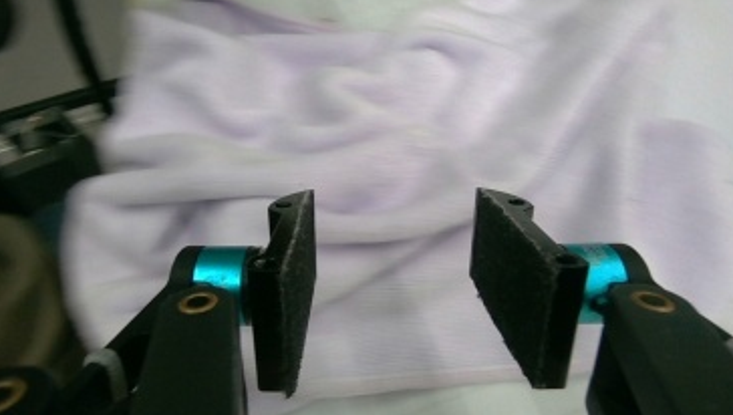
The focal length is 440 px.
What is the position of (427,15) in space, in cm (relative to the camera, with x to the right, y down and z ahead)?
(4.2, -13.3, 30.4)

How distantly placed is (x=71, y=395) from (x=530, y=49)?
292mm

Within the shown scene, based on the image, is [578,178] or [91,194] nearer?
[91,194]

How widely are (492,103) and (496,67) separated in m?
0.033

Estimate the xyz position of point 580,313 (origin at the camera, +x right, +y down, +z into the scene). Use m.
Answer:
(0.037, 0.018, 0.077)

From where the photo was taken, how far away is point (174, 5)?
365 mm

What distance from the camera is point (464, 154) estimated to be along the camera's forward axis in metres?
0.231

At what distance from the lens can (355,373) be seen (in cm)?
17.4

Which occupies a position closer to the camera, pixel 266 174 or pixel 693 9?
pixel 266 174

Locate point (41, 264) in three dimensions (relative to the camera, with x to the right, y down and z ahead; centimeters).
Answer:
(-23.9, 4.2, 31.1)

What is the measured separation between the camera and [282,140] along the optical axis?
0.223 metres

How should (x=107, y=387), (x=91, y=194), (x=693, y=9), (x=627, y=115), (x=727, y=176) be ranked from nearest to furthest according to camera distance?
(x=107, y=387), (x=91, y=194), (x=727, y=176), (x=627, y=115), (x=693, y=9)

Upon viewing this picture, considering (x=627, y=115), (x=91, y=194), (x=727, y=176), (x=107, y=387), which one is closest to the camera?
(x=107, y=387)

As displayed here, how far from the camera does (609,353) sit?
0.237 ft

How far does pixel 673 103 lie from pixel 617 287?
0.216m

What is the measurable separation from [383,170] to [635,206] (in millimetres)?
117

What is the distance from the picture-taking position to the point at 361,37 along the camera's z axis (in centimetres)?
28.0

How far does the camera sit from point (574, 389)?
16.3 centimetres

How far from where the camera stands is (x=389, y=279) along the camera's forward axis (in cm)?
19.6

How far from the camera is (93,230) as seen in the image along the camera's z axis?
180 mm

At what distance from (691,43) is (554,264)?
27.1 centimetres

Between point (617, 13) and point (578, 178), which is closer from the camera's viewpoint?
point (578, 178)

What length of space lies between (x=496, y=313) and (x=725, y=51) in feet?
0.861
